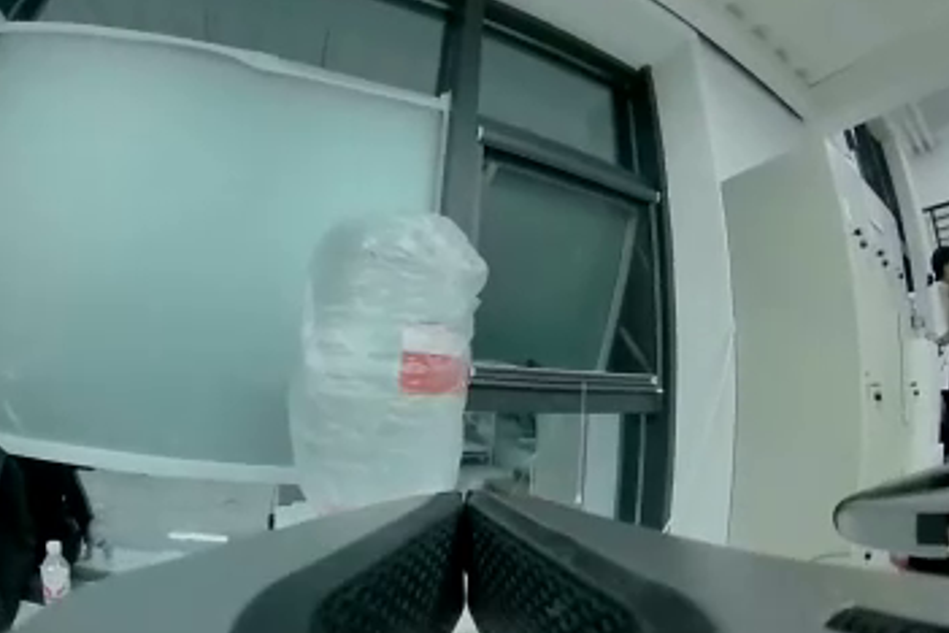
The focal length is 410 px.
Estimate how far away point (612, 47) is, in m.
1.653
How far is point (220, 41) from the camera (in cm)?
111.7
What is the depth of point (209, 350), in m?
0.946
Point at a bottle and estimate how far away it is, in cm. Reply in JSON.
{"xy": [390, 380], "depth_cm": 51.3}
